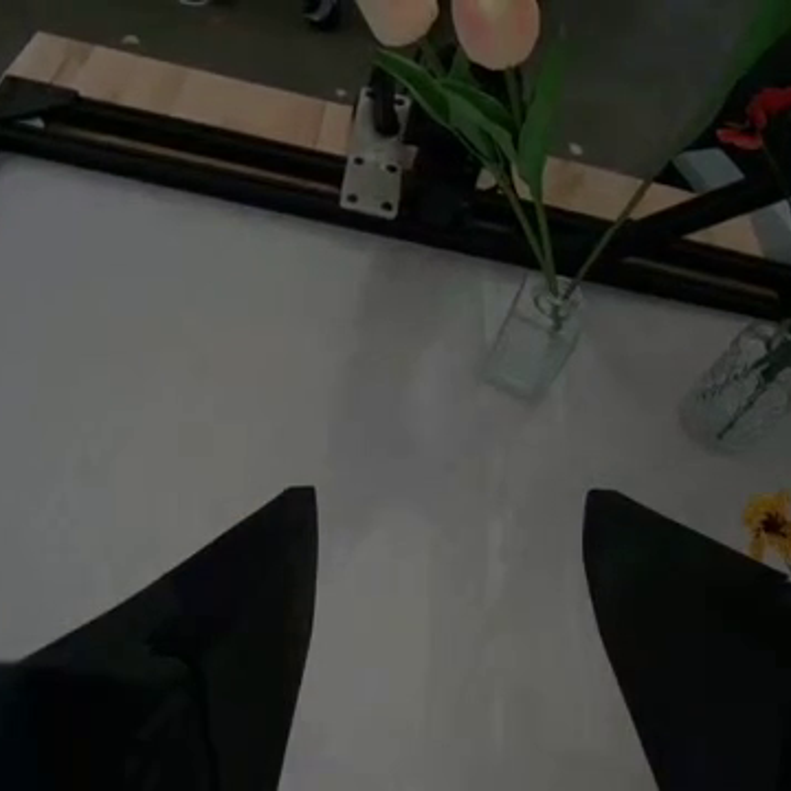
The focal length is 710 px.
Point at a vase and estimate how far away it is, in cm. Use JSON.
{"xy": [756, 383], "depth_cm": 51.7}
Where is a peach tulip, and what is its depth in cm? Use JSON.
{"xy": [504, 51], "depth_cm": 28.9}
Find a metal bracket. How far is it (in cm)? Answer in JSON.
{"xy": [372, 187], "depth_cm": 62.1}
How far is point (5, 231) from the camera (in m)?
0.535
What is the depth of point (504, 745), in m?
0.400
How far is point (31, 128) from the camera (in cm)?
58.1
